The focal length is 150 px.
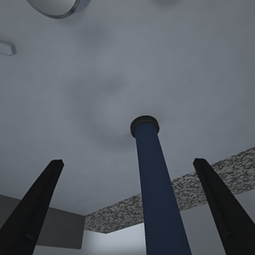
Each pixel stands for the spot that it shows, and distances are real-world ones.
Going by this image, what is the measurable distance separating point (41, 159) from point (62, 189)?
9.69 inches

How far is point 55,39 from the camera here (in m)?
0.294

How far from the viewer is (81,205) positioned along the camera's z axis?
87.4cm

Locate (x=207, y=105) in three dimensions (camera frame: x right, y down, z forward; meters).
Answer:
(0.235, -0.065, 0.424)

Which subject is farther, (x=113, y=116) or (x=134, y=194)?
(x=134, y=194)

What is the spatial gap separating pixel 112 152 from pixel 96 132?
119 millimetres

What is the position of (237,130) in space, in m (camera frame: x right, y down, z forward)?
(0.384, 0.009, 0.502)

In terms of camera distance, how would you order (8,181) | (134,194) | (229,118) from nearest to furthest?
(229,118) → (8,181) → (134,194)

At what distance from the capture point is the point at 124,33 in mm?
292

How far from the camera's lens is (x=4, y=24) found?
0.275 metres

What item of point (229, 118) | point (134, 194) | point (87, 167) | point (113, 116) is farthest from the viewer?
point (134, 194)

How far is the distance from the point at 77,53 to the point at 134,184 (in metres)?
0.627

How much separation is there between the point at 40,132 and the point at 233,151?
72.3cm

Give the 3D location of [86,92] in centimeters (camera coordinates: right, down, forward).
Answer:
(-10.6, -9.0, 37.7)

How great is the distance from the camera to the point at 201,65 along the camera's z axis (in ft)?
1.130

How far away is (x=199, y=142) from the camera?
536 millimetres

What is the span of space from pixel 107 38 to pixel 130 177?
1.879 feet

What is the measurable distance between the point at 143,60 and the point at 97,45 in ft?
0.342

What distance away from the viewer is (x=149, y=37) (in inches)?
11.81

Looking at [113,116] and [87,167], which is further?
[87,167]

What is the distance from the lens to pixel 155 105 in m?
0.414

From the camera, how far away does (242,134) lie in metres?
0.518

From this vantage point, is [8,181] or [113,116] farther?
[8,181]
